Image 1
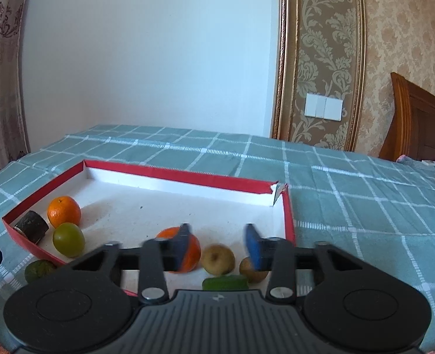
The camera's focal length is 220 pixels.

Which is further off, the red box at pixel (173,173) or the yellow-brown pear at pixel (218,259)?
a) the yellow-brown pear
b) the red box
b
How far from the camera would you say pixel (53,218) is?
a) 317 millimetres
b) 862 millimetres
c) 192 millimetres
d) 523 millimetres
c
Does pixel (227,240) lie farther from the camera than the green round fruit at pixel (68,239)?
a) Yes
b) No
a
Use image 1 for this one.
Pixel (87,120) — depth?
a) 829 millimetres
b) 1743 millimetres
a
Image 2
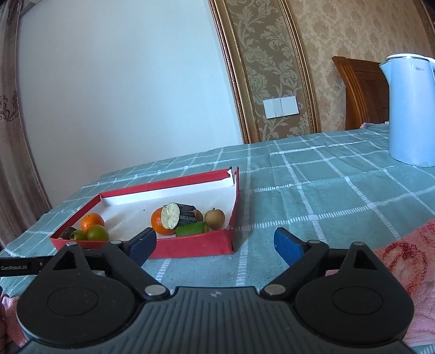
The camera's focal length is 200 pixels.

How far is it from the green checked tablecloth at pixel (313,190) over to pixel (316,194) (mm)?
12 millimetres.
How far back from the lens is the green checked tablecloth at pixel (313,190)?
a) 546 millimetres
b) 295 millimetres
b
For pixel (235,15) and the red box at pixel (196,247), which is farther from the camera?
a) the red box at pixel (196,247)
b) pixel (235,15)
b
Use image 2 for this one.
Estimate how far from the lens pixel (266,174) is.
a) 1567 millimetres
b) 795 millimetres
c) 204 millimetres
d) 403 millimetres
d
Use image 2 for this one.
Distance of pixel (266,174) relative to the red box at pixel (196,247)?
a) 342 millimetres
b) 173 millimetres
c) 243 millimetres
c
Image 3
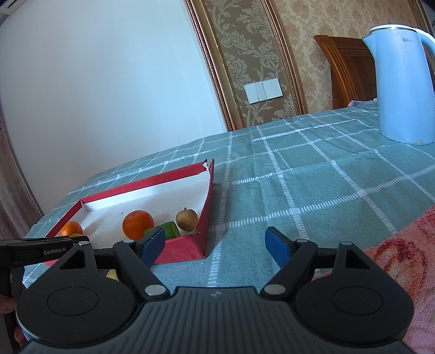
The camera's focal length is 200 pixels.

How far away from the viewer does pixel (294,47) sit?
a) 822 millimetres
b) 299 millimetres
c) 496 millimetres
a
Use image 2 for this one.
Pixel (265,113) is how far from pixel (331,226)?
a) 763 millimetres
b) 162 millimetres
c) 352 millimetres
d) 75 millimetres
a
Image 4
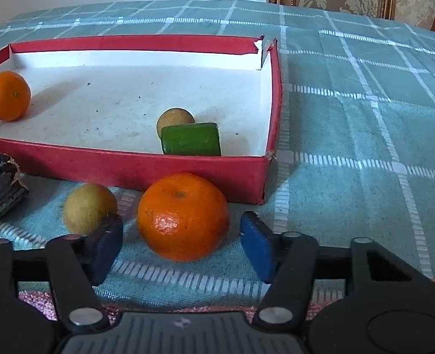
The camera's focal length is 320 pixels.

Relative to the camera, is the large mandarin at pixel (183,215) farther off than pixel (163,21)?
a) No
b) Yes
a
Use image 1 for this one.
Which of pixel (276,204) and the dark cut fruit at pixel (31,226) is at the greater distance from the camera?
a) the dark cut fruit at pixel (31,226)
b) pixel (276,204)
b
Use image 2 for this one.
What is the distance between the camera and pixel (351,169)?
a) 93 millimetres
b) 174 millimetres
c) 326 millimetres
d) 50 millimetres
c
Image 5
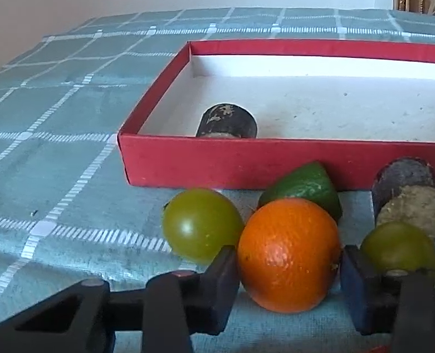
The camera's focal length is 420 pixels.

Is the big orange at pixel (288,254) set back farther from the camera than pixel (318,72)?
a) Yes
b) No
b
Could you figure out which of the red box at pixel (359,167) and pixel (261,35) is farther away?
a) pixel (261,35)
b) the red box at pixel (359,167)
a
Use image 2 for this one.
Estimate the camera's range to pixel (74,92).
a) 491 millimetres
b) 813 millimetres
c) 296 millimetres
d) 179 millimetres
b
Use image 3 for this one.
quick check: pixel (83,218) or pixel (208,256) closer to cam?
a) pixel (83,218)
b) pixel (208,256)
b
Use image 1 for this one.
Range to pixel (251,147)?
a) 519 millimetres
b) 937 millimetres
a
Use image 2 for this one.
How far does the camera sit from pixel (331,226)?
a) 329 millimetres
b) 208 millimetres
b
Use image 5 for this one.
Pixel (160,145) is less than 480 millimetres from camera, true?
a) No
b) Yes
b
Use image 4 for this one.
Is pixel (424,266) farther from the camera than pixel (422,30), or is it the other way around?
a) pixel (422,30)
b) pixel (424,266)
a
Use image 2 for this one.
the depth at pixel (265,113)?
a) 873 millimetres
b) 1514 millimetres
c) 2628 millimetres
a
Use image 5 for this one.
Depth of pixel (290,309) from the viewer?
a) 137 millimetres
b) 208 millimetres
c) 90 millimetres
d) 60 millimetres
a
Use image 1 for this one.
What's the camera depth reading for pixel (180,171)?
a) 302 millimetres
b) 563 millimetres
a
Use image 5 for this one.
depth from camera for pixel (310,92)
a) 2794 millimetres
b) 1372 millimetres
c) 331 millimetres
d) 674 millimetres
c
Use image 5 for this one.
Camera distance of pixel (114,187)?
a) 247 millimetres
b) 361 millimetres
a
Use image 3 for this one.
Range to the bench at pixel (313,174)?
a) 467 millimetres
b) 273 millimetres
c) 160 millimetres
b
